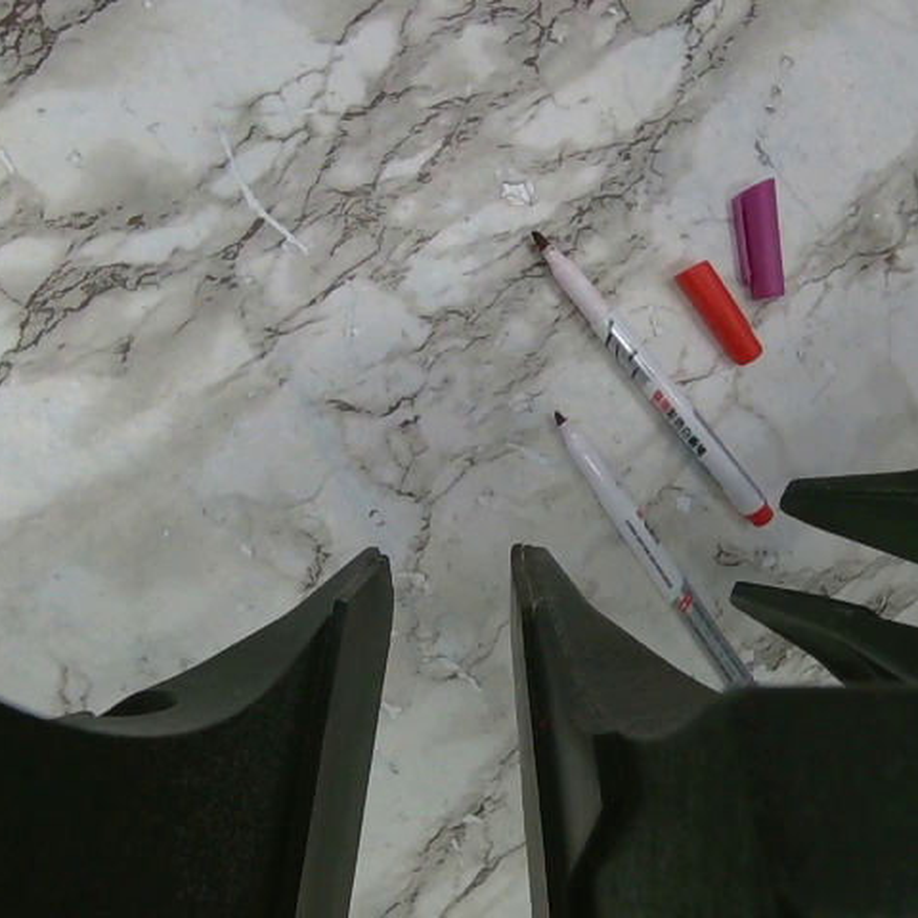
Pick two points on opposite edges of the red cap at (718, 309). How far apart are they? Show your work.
Physical size ≈ 4.0 cm
Opposite edges: (691, 268), (753, 361)
Apparent size = √((753 - 691)² + (361 - 268)²) = 112 px
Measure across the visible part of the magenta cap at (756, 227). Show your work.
Physical size ≈ 4.0 cm
Opposite edges: (753, 185), (763, 300)
Apparent size = √((763 - 753)² + (300 - 185)²) = 115 px
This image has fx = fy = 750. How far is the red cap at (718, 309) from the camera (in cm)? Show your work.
Depth = focal length × physical size / apparent size = 750 × 4.0 / 112 = 26.8 cm
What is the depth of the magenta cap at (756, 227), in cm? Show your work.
Depth = focal length × physical size / apparent size = 750 × 4.0 / 115 = 26.1 cm
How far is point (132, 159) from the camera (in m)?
0.209
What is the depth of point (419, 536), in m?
0.243
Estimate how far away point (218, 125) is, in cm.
21.5
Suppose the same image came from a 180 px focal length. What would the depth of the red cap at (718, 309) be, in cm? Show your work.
Depth = focal length × physical size / apparent size = 180 × 4.0 / 112 = 6.4 cm
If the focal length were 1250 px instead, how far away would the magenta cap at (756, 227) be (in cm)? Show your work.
Depth = focal length × physical size / apparent size = 1250 × 4.0 / 115 = 43.5 cm
